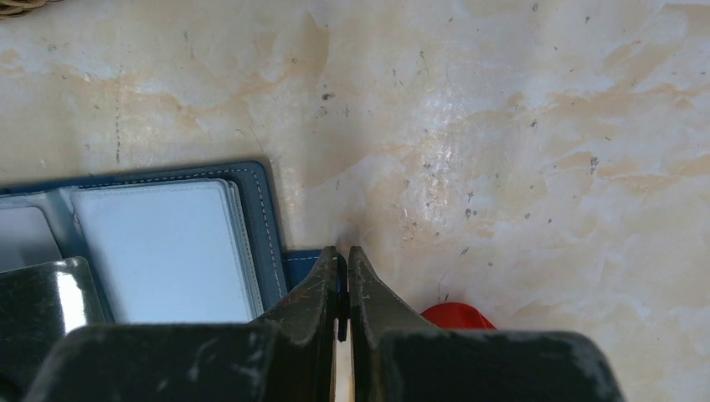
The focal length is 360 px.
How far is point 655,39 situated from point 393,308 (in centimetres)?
13.5

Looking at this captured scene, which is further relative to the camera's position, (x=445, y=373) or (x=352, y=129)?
(x=352, y=129)

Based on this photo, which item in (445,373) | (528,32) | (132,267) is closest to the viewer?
(445,373)

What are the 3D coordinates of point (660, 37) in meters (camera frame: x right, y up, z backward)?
(0.108, 0.059, -0.127)

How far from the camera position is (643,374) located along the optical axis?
17.8cm

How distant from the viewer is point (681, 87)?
133 millimetres

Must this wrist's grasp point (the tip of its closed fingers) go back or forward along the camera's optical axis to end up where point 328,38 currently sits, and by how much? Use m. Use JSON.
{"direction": "back", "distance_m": 0.022}

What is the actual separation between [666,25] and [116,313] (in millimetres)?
243

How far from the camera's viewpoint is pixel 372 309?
8.4 centimetres

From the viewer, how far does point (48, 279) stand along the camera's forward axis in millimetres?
141

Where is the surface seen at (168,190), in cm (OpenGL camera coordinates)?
(-7.3, 0.5, -14.1)

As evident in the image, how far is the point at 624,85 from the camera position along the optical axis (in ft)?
0.435

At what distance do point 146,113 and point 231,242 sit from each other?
59 millimetres

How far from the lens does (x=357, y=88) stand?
133 millimetres

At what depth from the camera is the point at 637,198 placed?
14.7 centimetres

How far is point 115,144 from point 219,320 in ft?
0.276

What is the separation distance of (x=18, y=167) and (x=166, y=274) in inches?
2.77

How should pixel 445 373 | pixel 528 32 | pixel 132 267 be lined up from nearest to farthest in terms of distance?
1. pixel 445 373
2. pixel 528 32
3. pixel 132 267

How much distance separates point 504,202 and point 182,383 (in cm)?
14.1

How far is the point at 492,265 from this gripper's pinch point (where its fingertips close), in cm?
6.5

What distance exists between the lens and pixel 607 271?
0.158 meters

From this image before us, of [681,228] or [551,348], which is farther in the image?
[681,228]

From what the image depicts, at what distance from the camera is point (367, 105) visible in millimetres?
135

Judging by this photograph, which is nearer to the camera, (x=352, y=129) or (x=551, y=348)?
(x=551, y=348)

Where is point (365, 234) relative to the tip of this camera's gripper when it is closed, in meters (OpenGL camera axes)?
(0.008, 0.008, -0.003)

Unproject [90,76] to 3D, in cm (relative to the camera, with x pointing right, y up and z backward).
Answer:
(-9.7, 4.6, -13.1)

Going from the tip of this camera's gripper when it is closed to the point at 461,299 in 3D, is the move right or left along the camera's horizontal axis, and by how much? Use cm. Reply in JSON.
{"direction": "right", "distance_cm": 5.2}
